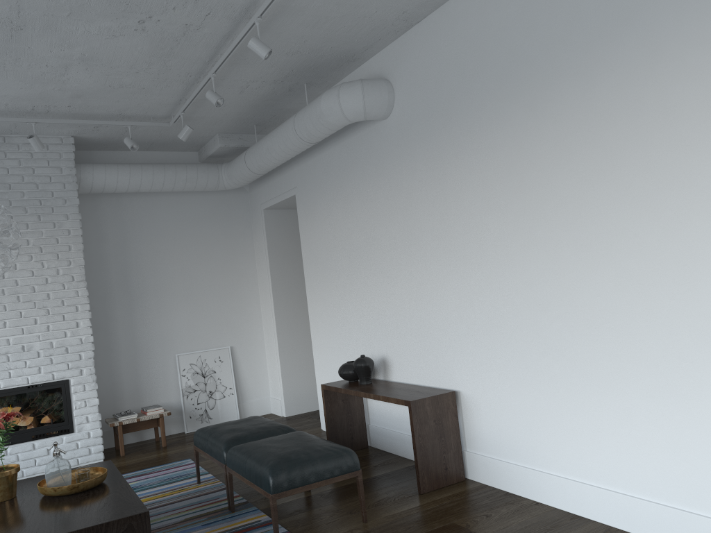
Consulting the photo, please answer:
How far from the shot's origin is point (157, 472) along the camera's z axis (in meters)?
5.32

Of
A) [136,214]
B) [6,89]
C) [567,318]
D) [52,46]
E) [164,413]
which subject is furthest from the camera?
[136,214]

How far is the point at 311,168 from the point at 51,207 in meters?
2.55

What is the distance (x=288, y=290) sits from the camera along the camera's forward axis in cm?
731

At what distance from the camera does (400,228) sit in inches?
188

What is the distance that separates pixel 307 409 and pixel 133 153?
3.57 metres

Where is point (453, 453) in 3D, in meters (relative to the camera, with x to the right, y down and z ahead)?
(0.67, 1.28, 4.22)

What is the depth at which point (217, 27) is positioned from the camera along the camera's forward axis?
4078mm

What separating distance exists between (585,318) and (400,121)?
213cm

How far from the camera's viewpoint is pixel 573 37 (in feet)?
10.6

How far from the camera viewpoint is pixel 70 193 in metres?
6.06

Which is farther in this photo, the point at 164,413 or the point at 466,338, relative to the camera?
the point at 164,413

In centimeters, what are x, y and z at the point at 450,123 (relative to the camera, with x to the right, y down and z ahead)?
(64, -96, 415)

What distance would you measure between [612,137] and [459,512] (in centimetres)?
230

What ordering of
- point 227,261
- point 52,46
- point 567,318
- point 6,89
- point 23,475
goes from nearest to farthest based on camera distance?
point 567,318 < point 52,46 < point 6,89 < point 23,475 < point 227,261

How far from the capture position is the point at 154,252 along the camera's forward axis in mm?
6984

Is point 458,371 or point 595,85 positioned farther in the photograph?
point 458,371

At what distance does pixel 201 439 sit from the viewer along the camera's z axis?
466 cm

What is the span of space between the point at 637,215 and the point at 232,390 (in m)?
5.35

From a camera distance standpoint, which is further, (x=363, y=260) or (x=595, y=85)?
(x=363, y=260)

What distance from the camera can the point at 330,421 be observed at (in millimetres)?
5242

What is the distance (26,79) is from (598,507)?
4795 millimetres

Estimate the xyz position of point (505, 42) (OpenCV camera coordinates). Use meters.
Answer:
(0.89, -1.33, 3.65)
